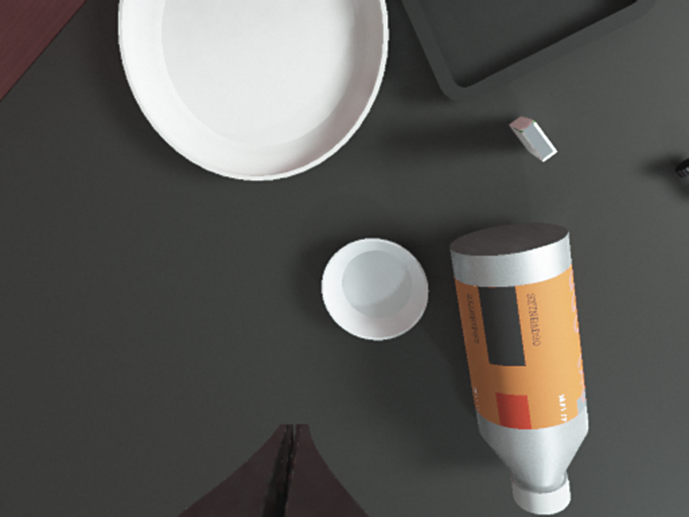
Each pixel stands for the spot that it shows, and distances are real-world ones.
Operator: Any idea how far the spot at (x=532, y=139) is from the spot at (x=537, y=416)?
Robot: 13.1 cm
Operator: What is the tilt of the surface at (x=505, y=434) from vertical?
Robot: 58 deg
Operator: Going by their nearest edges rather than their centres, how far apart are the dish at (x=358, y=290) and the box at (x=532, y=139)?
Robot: 7.9 cm
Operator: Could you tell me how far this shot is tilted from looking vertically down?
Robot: 20 deg
